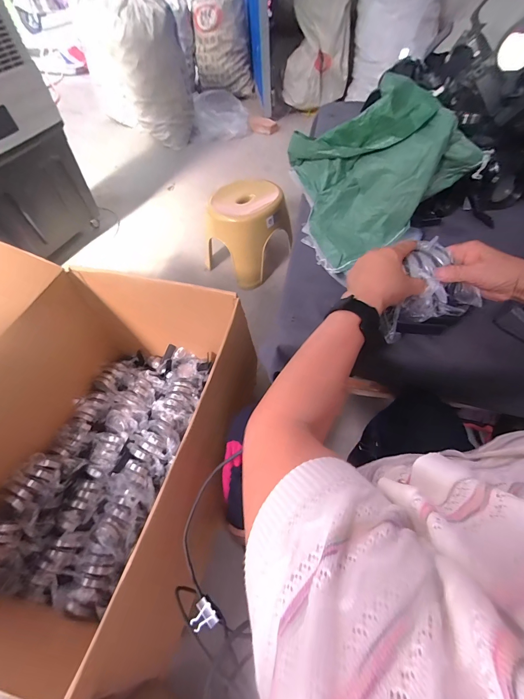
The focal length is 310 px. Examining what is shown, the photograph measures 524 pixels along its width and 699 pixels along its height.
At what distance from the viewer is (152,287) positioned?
80.3 cm

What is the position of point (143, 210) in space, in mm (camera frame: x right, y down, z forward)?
(-602, -707, 1570)

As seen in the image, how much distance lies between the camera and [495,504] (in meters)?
0.15

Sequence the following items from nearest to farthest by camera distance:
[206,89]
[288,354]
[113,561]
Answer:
[288,354] < [113,561] < [206,89]

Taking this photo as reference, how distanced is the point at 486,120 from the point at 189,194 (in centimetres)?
135.2

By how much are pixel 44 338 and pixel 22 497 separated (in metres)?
0.42

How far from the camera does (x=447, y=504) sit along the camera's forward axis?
167mm

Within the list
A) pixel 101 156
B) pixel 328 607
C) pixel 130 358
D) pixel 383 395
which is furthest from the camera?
pixel 101 156

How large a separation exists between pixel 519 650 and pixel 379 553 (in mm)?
54

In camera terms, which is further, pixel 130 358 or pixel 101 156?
pixel 101 156

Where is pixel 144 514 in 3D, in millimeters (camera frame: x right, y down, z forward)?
(-277, 388, 728)

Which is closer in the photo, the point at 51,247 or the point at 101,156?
the point at 51,247

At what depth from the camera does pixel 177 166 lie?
6.198 feet

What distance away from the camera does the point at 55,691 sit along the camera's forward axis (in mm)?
394

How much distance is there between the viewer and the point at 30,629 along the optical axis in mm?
537

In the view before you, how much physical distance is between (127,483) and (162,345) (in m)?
0.38

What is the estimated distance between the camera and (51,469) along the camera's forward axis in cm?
72.5

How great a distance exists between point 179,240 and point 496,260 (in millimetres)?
1389

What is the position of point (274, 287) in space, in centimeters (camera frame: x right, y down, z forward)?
(5.1, -25.0, 125.1)

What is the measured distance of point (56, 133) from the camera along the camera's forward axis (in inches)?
44.16

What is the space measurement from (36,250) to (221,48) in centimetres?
196.6

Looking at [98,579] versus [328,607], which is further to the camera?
[98,579]

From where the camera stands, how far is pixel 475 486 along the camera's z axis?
6.45 inches
